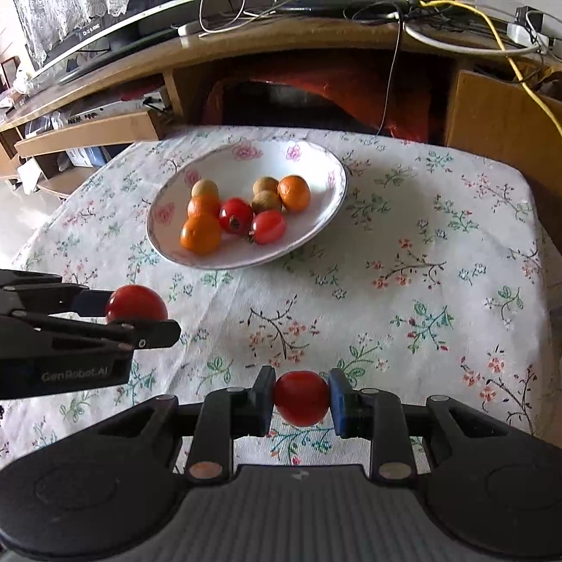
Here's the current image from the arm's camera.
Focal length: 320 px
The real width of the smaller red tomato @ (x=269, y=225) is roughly 2.7 centimetres.
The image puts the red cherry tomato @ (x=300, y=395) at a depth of 12.8 centimetres.
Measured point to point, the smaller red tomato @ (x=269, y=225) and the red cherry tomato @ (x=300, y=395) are 15.3 centimetres apart.
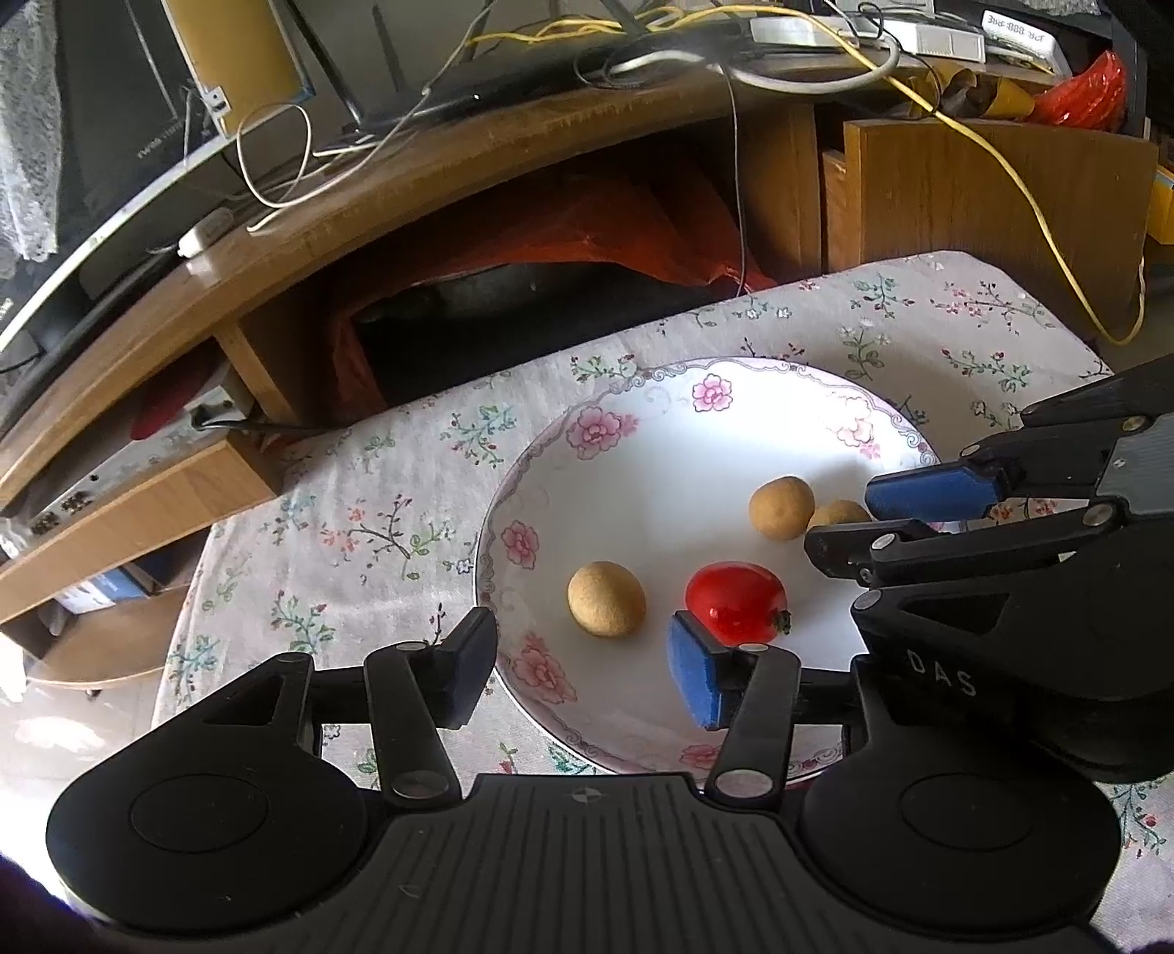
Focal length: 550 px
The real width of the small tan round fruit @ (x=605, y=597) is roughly 2.8 centimetres.
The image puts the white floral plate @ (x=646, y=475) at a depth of 24.1 centimetres.
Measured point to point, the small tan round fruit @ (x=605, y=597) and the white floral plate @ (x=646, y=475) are 7.2 centimetres apart.
